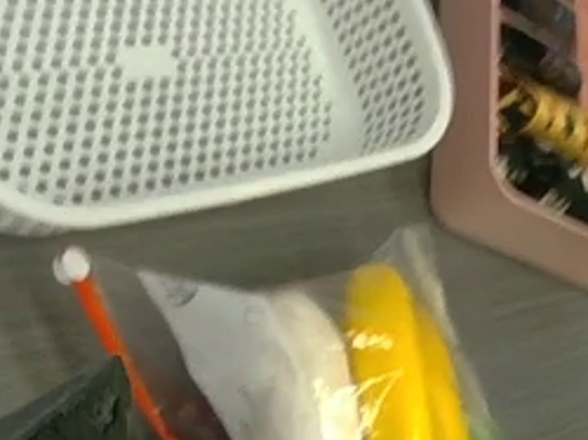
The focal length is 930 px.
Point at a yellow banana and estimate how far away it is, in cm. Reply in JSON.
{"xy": [379, 307], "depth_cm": 49.1}
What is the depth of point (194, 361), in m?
0.465
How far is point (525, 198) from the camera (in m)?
0.670
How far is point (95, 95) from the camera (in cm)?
56.0
